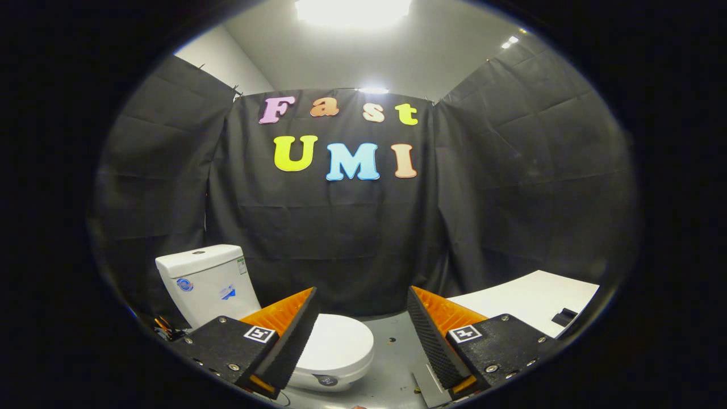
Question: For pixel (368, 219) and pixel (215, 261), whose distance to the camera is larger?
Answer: pixel (368, 219)

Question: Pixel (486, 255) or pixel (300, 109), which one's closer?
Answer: pixel (486, 255)

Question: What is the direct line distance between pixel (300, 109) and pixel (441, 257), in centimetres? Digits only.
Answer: 167.5

